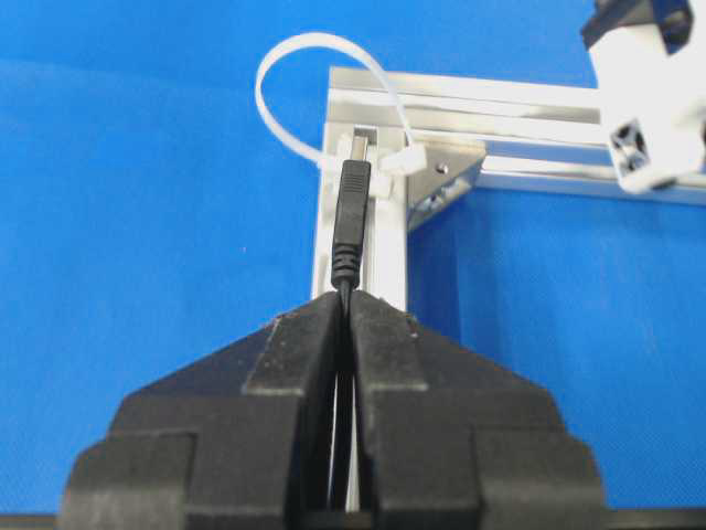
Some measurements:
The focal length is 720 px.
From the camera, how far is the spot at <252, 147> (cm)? Approximately 28.0 cm.
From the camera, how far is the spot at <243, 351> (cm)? Approximately 11.0 cm.
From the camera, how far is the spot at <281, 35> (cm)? Approximately 31.4 cm.
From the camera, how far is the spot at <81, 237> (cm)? Approximately 25.3 cm.
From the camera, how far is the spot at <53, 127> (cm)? Approximately 27.8 cm.
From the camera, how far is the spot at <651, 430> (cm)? Approximately 23.1 cm.
